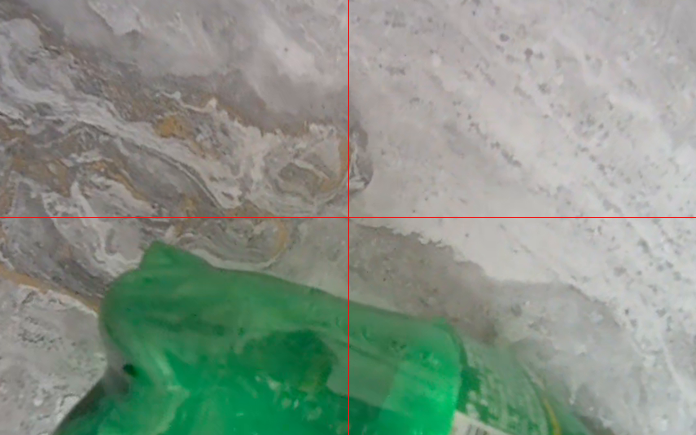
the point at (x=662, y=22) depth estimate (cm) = 17
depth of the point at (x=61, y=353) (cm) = 13
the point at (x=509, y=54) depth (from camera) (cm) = 16
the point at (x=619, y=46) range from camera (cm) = 17
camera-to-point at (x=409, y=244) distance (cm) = 15
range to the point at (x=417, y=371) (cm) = 10
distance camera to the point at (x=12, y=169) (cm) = 14
